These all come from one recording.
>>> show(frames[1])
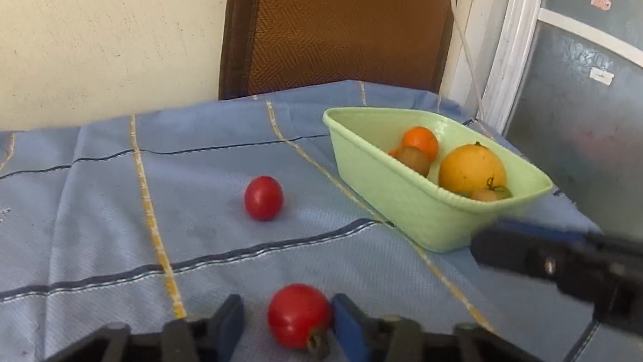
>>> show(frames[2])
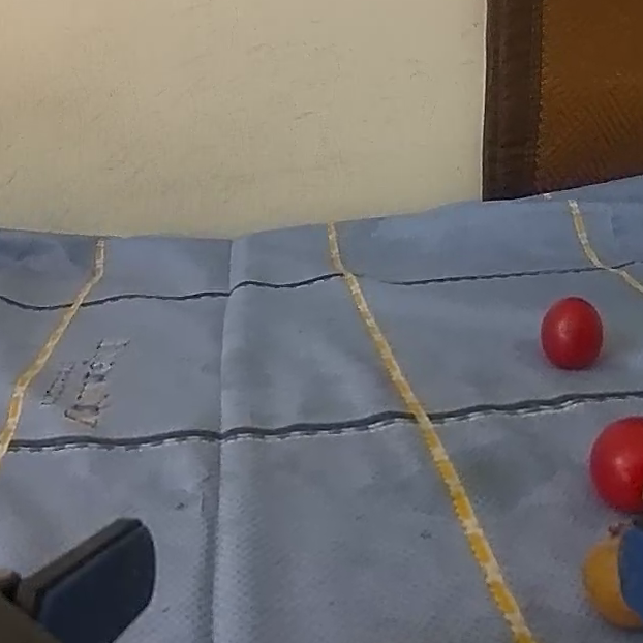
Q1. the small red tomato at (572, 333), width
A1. 27 millimeters.

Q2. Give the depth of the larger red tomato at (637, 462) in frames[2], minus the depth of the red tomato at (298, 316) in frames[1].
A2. 70 millimeters.

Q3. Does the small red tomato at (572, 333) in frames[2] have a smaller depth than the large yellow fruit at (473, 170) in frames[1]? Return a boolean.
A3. False

